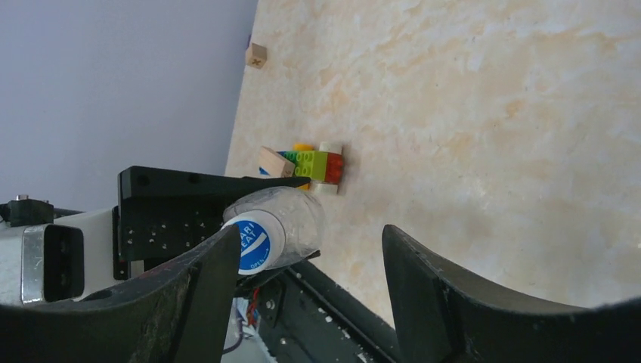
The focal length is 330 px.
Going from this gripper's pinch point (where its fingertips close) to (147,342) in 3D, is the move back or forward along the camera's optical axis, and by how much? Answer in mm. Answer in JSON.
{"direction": "back", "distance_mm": 84}

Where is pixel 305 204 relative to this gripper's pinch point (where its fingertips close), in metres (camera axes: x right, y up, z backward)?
(-0.006, 0.006, -0.079)

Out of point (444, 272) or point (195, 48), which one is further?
point (195, 48)

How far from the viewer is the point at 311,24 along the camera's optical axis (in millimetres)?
490

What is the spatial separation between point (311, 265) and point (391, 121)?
211 millimetres

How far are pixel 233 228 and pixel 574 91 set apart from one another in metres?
0.226

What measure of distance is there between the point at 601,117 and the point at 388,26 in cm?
22.9

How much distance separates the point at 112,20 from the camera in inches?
23.76

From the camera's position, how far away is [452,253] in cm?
26.4

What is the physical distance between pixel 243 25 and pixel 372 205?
1.959 ft

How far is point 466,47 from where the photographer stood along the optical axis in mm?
274

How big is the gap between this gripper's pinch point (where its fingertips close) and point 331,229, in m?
0.250

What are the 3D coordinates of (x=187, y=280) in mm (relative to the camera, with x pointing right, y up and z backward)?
(-35, -25, -86)

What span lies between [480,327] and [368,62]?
0.357m

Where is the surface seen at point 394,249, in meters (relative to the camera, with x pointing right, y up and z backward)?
(0.028, -0.025, -0.125)

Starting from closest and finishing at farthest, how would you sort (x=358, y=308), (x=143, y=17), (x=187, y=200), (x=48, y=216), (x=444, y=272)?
1. (x=444, y=272)
2. (x=48, y=216)
3. (x=187, y=200)
4. (x=358, y=308)
5. (x=143, y=17)

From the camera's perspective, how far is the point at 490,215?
0.797 feet

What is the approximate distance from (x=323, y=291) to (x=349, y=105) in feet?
0.752

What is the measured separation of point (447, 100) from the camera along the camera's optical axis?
284 millimetres

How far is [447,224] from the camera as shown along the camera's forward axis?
27.1 centimetres

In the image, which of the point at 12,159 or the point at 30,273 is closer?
the point at 30,273

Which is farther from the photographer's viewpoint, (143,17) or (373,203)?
(143,17)

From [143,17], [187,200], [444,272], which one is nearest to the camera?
[444,272]

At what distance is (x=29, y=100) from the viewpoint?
22.14 inches

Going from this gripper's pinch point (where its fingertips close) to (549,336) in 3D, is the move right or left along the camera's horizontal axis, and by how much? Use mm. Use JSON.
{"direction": "right", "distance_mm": 37}

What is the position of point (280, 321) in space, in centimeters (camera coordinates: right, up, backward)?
(-5.6, -19.2, -45.6)

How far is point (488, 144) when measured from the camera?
250mm
